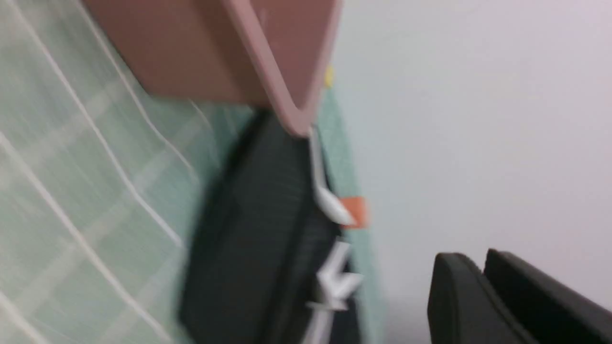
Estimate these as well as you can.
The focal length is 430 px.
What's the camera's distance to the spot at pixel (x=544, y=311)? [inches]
3.6 inches
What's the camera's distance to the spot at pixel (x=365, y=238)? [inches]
31.5 inches
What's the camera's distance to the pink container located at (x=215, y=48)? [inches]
7.7 inches
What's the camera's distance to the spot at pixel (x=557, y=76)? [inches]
22.5 inches
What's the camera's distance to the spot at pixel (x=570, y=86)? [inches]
22.6 inches
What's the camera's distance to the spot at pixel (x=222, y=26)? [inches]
7.3 inches
